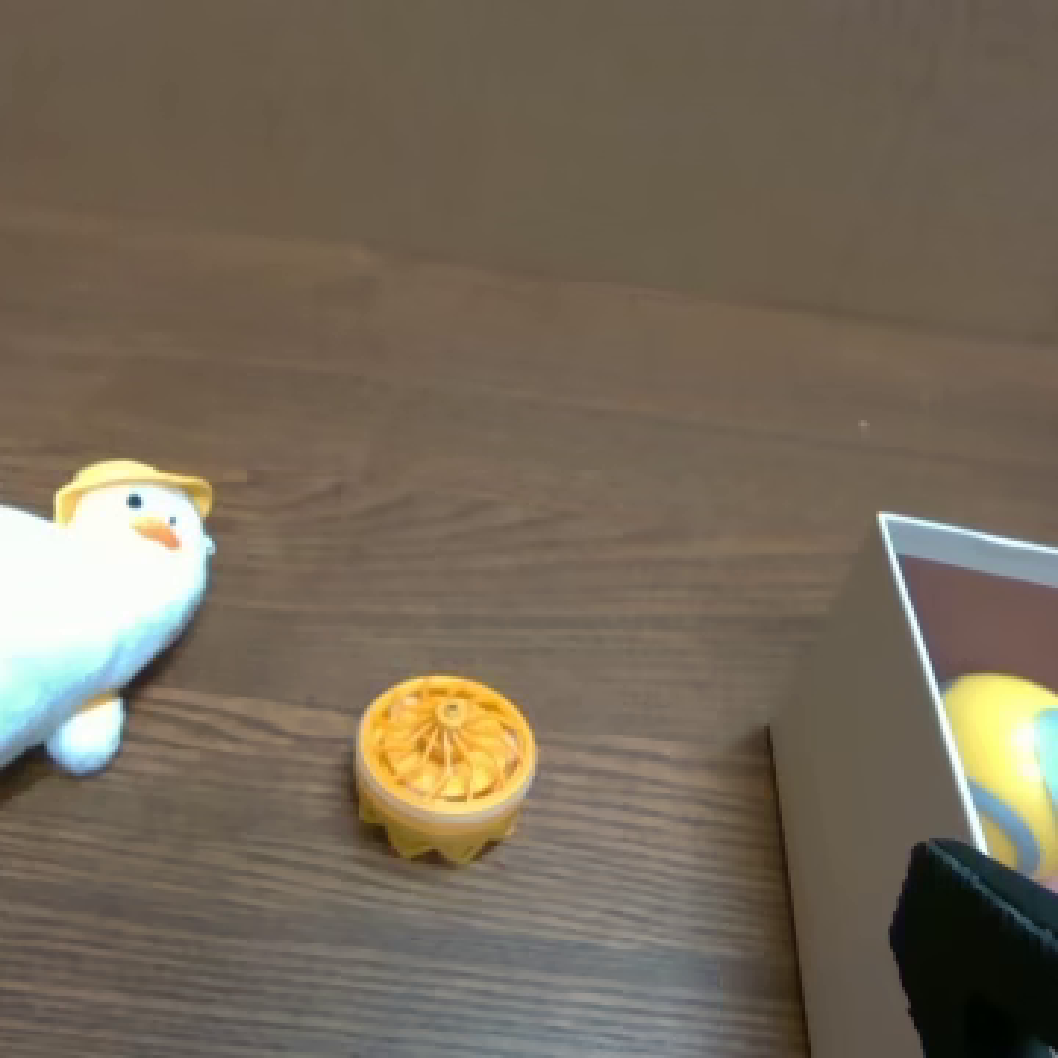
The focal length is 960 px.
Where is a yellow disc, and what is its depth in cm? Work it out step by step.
Position in the image: (445, 736)
Edges: (358, 758), (530, 778)
Size in the image = √((530 − 358)² + (778 − 758)²) = 173 px
True size ≈ 4.8 cm
Distance = focal length × true size ÷ size in the image = 960 × 4.8 ÷ 173 = 26.6 cm
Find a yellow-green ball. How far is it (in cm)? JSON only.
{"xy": [1033, 750], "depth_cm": 25.3}
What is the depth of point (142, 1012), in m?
0.228
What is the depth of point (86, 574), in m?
0.270
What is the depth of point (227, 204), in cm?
58.1
